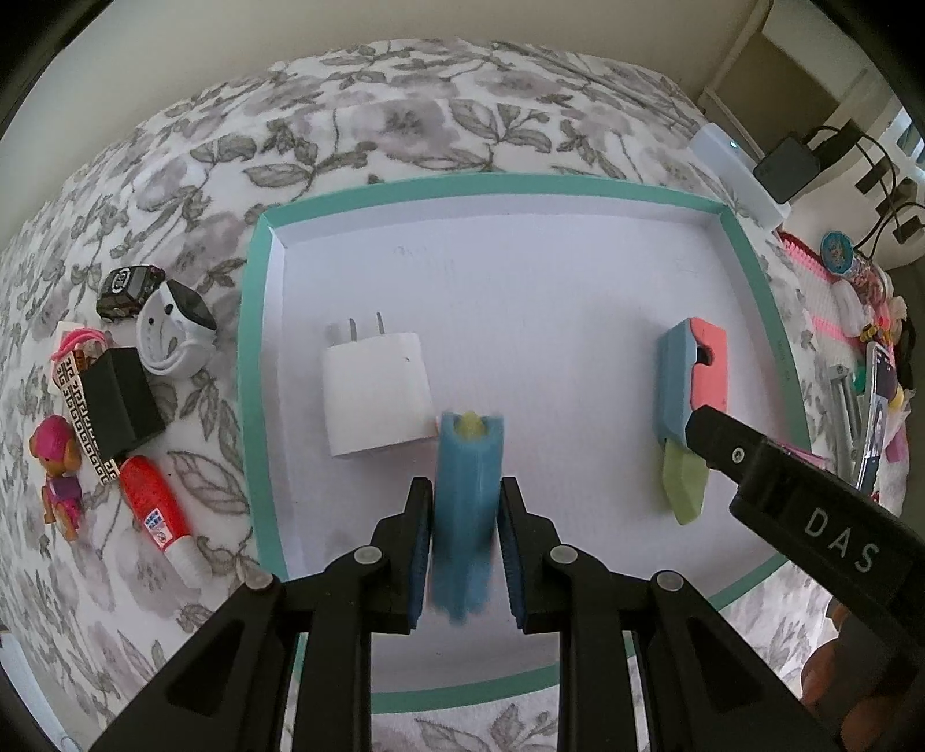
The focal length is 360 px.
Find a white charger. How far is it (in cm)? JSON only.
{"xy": [376, 394], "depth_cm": 12.7}
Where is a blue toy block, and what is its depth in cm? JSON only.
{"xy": [466, 521], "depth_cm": 10.7}
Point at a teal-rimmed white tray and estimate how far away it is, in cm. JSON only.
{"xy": [255, 376], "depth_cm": 13.2}
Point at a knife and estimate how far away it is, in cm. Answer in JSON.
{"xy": [691, 382], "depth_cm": 14.6}
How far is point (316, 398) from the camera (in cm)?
15.2
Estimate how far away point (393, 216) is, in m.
0.166
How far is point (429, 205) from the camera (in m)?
0.164
